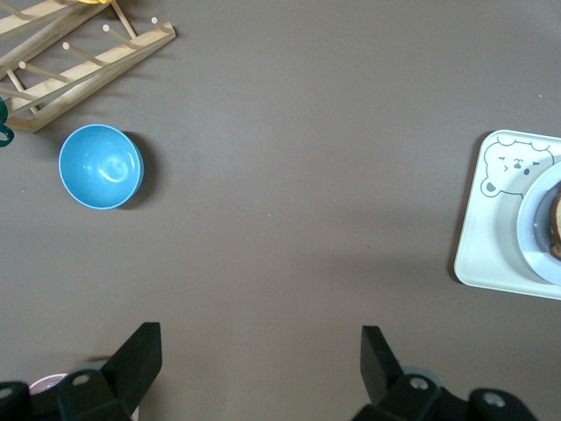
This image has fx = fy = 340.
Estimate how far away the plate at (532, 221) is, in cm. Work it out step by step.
Real span ≈ 16.3 cm
Opposite edges: (538, 177), (538, 274)
Span in pixels = 274 − 177 = 97 px
Distance = focal length × real span / span in pixels = 340 × 16.3 / 97 = 57.1 cm
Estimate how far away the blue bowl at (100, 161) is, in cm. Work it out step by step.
Real span ≈ 13.2 cm
Opposite edges: (71, 195), (128, 138)
Span in pixels = √((128 − 71)² + (195 − 138)²) = 81 px
Distance = focal length × real span / span in pixels = 340 × 13.2 / 81 = 55.4 cm
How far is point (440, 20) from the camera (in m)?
0.545
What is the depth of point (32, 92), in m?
0.516
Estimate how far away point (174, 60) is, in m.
0.568
